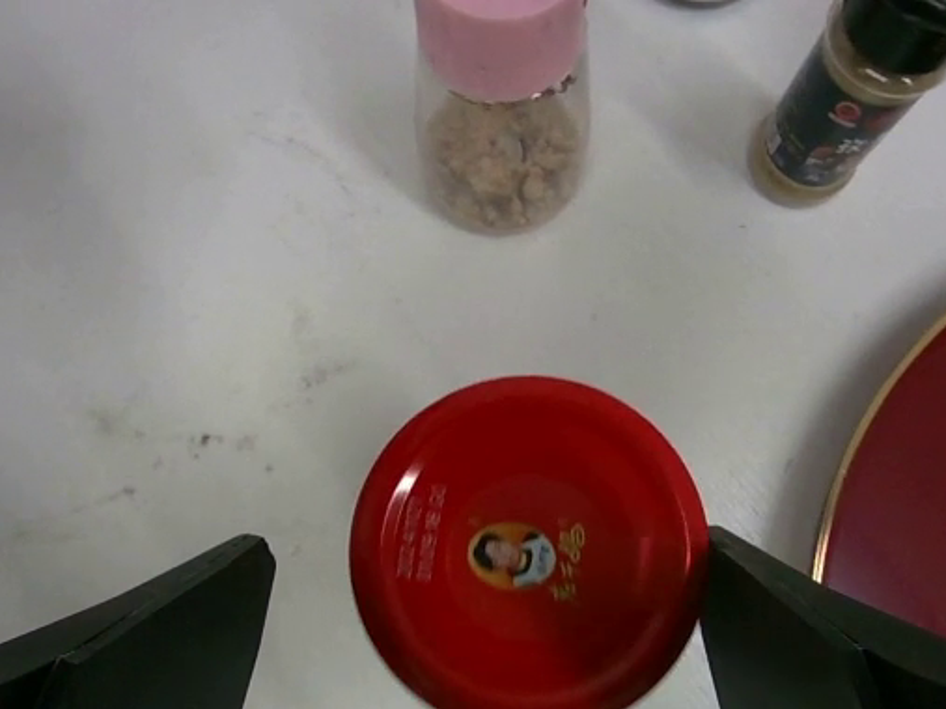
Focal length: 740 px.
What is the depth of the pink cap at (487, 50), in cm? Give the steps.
Physical span ~ 4.4 cm
Edge pixels: (422, 50), (583, 50)
Apparent span = 583 - 422 = 161 px
Depth = focal length * physical span / apparent span = 740 * 4.4 / 161 = 20.2 cm
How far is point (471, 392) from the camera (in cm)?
13.9
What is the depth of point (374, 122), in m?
0.288
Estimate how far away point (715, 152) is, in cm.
28.6
